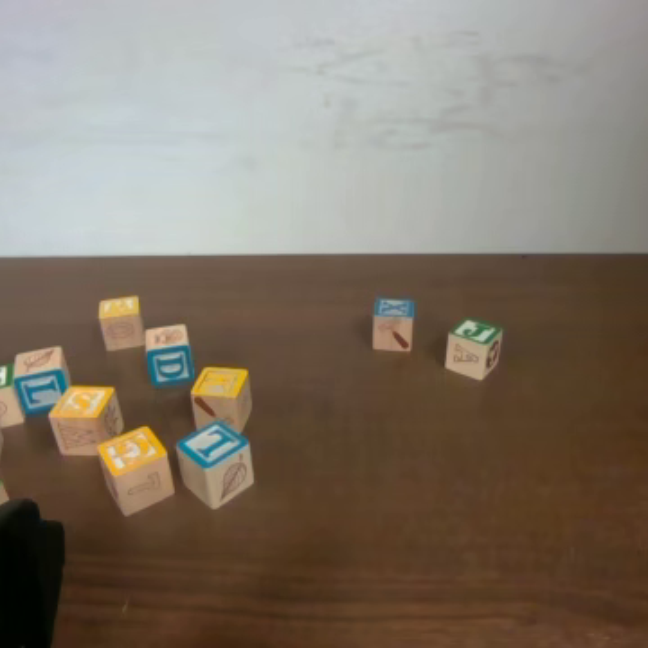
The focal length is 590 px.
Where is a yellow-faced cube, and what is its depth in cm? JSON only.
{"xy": [137, 465], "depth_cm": 31.2}
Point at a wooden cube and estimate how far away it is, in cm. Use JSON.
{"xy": [216, 468], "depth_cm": 31.3}
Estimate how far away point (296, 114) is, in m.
0.56
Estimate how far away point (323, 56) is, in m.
0.54
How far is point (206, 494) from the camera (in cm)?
32.0
